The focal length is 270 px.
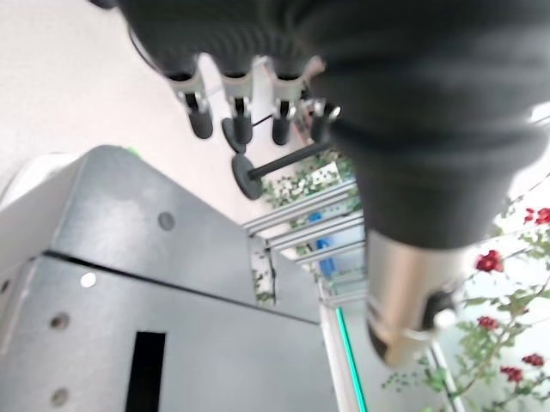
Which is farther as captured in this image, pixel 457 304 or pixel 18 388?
pixel 18 388

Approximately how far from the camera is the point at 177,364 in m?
0.21

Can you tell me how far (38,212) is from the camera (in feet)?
0.61

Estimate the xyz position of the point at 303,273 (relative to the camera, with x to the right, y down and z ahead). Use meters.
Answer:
(0.052, 0.117, 0.596)

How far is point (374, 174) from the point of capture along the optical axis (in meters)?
0.07

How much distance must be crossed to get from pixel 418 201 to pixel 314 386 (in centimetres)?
46.6

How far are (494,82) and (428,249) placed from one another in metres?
0.04

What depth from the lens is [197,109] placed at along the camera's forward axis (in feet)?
0.47

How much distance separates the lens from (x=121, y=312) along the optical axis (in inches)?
7.16

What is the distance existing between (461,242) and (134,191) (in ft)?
0.80

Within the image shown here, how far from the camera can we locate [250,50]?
79 millimetres

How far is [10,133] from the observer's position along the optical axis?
56.4cm

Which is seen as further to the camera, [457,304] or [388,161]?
[457,304]

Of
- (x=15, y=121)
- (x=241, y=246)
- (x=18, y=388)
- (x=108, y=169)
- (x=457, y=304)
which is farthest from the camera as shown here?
(x=15, y=121)

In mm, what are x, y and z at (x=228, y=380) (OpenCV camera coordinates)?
(-50, 154, 258)

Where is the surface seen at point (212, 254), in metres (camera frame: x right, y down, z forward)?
(-0.079, 0.039, 0.310)

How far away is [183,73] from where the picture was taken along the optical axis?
4.37 inches

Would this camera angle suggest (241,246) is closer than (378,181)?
No

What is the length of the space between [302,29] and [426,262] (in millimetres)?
64

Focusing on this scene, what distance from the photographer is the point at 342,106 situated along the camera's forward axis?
65 millimetres

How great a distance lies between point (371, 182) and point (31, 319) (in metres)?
0.17

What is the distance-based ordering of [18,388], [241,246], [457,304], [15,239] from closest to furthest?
[457,304]
[18,388]
[15,239]
[241,246]

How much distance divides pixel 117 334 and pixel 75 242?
6.4cm
